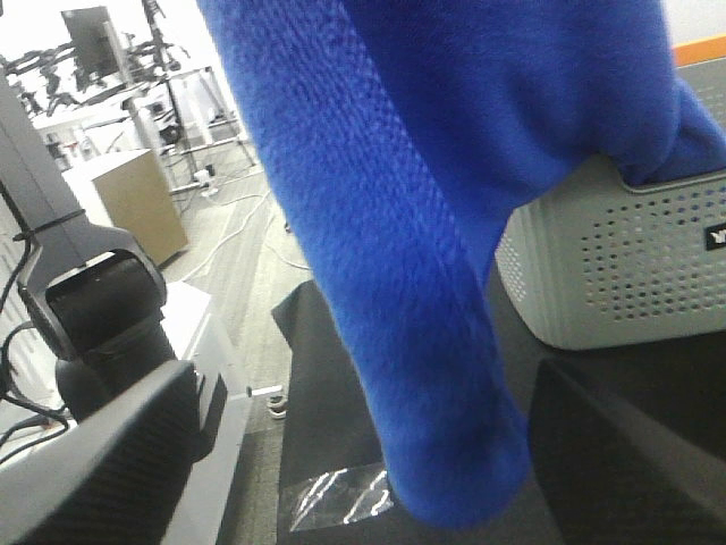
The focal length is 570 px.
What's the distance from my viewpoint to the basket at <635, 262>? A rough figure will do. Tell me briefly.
Measured from the camera, the basket at <635, 262> is 0.37 metres away.
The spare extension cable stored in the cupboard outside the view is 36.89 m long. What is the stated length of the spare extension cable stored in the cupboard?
36.89 m
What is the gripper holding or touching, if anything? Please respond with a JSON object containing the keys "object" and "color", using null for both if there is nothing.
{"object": "cloth", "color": "blue"}
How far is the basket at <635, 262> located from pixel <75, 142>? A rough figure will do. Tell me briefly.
The direct distance between the basket at <635, 262> and pixel <75, 142> works out to 3.24 metres.
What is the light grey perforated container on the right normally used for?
Holding or storing items
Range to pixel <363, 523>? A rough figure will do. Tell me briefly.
The camera sees pixel <363, 523> at a depth of 0.35 metres.
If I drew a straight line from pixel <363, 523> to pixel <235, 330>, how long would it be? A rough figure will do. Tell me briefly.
Pixel <235, 330> lies at a distance from pixel <363, 523> of about 1.78 metres.
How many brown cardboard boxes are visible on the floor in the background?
One box
